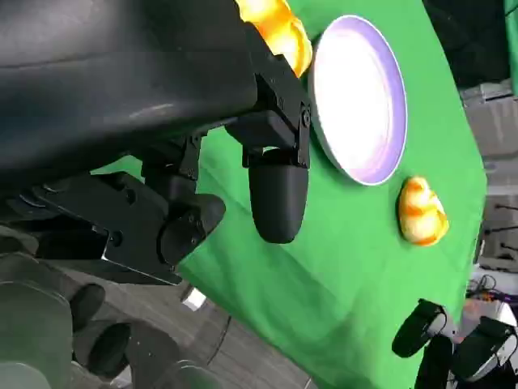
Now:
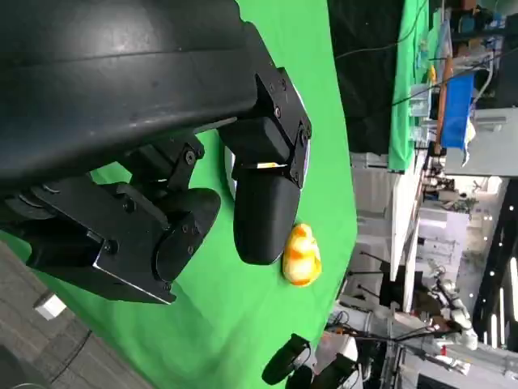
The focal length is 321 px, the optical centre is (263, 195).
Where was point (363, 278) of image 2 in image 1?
[505, 235]
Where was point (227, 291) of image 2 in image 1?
[344, 258]
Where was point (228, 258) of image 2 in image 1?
[338, 224]
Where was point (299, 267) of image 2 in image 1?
[421, 225]
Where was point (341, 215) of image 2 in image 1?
[462, 161]
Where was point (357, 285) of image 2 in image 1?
[499, 245]
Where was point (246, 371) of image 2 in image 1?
[382, 340]
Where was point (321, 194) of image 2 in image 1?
[431, 141]
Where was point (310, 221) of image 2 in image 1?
[424, 174]
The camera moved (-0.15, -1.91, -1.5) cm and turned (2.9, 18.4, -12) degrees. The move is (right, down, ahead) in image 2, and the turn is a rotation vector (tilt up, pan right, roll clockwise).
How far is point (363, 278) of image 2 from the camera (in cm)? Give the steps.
Same point in image 1: (505, 235)
Lens distortion: small
Corrected for the turn = (505, 235) rotated by (-2.9, -18.4, 12) degrees = (361, 277)
Disparity in x = 361 - 363 = -2 px, too small to triangulate
Depth ≈ 353.5 cm
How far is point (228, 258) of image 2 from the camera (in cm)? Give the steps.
Same point in image 1: (338, 224)
Lens distortion: small
Corrected for the turn = (338, 224) rotated by (-2.9, -18.4, 12) degrees = (225, 244)
Disparity in y = 244 - 258 = -14 px
Pixels from centre = 244 - 195 = 49 px
Depth = (focal length * move down - pixels from centre * move ahead) / disparity = (321 * (-1.91) - 49 * (-1.5)) / (-14) = (-613.11 - (-73.5)) / (-14) = -539.61 / (-14) = 38.5 cm
